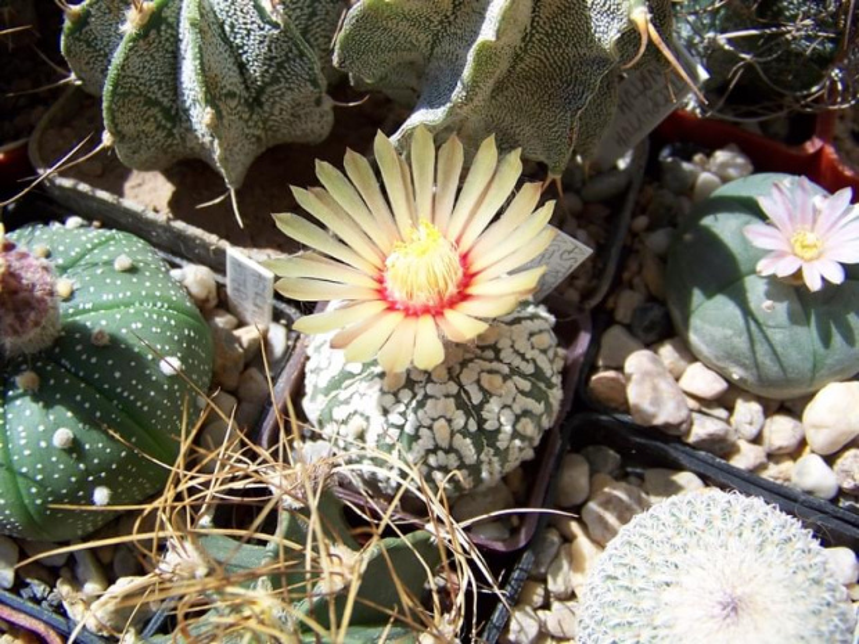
how far between the plant tag in soil at (646, 104) and the small stone at (654, 394)
Options: 0.025 m | 0.040 m | 0.066 m | 0.108 m
0.066 m

how far between point (13, 105) and the yellow flower petal at (319, 270)
Options: 0.275 m | 0.145 m
0.145 m

how far between point (81, 420) and point (99, 207)
Options: 0.039 m | 0.020 m | 0.076 m
0.076 m

Farther one, the yellow flower petal at (319, 270) or the small stone at (654, 394)?
Options: the yellow flower petal | the small stone
the small stone

Report the depth value at point (13, 105).
Options: 0.640 m | 0.370 m
0.370 m

Out of point (81, 420) and the plant tag in soil at (646, 104), which one is the farther away?
Options: point (81, 420) | the plant tag in soil at (646, 104)
the plant tag in soil at (646, 104)

Is point (99, 207) less than 0.48 m away from where the picture was taken?
Options: No | Yes
Yes

